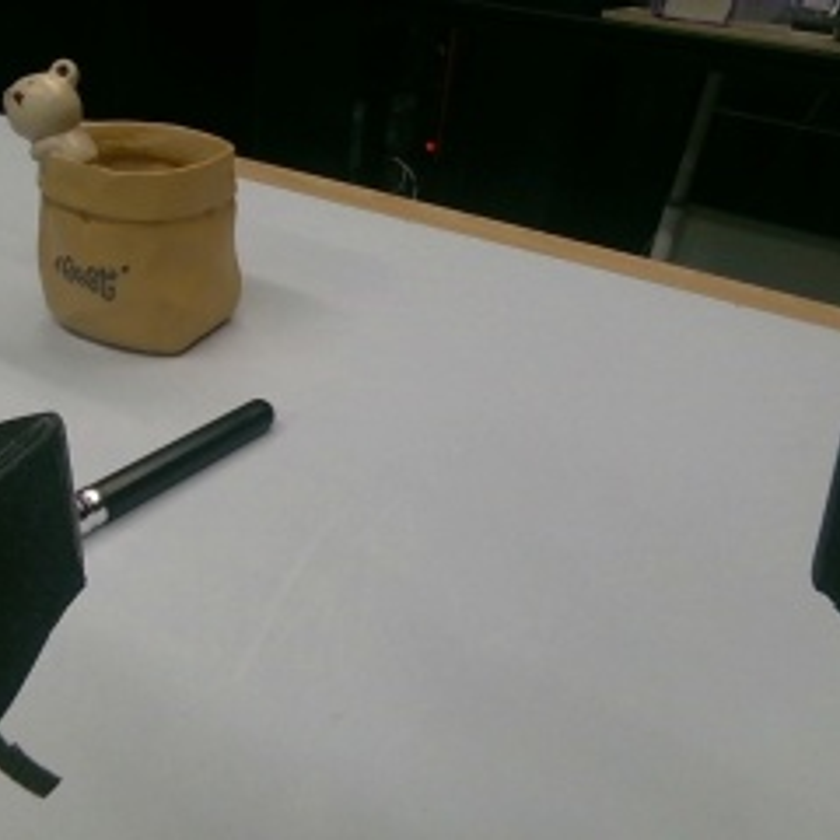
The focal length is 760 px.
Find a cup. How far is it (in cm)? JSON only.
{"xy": [134, 236], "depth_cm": 28.7}
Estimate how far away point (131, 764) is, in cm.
16.8
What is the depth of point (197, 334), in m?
0.322
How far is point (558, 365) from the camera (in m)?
0.333
